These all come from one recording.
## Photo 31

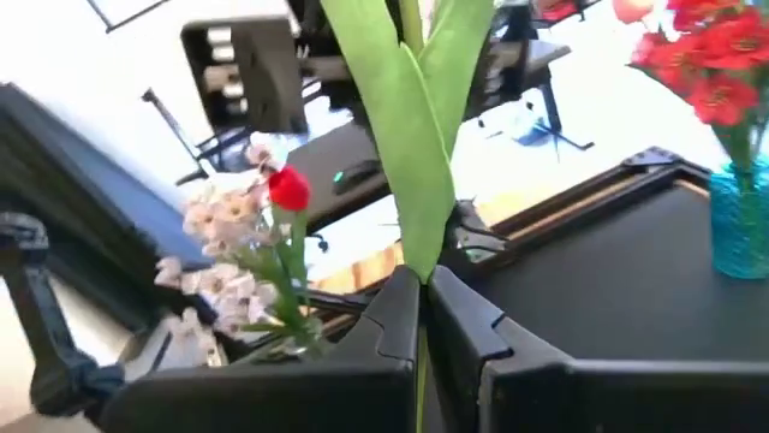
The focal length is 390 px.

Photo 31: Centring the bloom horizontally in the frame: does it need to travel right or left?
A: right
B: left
B
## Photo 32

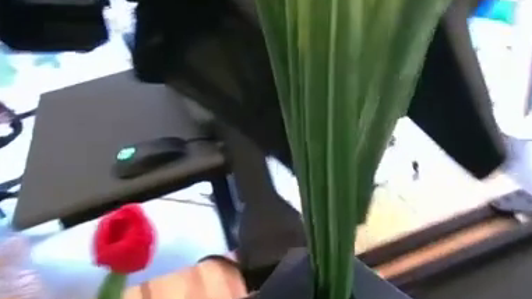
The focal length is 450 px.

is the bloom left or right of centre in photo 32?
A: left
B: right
A
